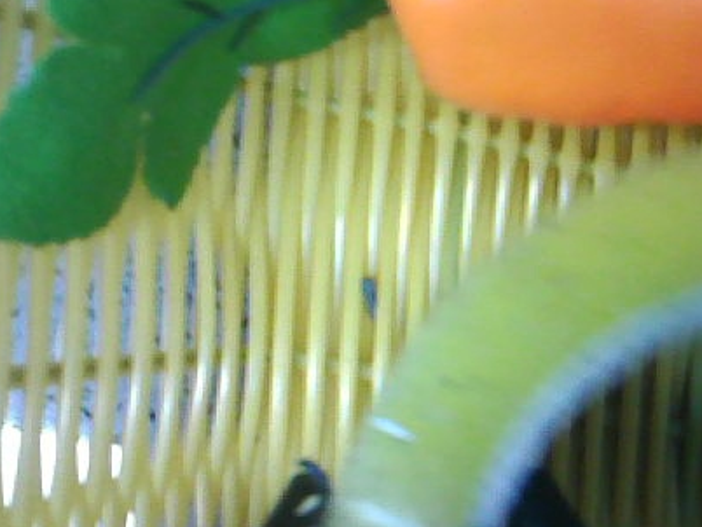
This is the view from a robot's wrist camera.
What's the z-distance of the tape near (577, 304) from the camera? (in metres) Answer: 0.093 m
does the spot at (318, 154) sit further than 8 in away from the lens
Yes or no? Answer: no
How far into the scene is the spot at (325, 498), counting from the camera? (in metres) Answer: 0.103 m
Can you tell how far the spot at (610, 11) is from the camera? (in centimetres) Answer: 11.6 cm
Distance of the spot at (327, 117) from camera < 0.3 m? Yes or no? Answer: yes
